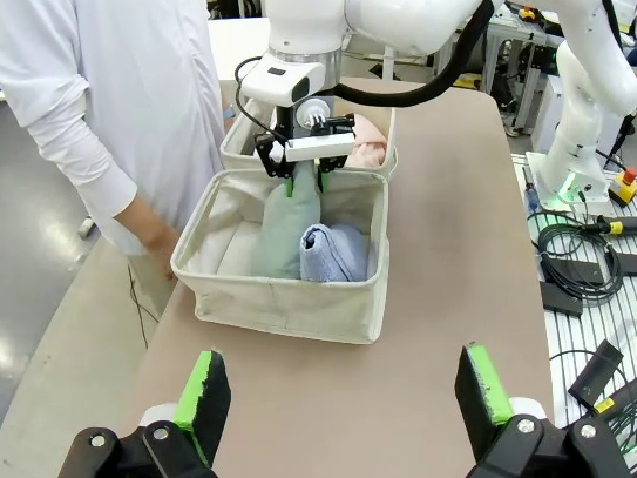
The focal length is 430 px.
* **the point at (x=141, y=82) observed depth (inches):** 24.3
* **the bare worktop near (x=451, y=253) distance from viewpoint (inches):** 27.5
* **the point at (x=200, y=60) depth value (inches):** 28.2
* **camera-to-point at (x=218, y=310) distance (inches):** 23.7
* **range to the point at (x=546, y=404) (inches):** 20.0
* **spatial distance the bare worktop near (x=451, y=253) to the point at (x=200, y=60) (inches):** 22.3
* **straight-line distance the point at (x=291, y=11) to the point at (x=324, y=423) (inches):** 19.3
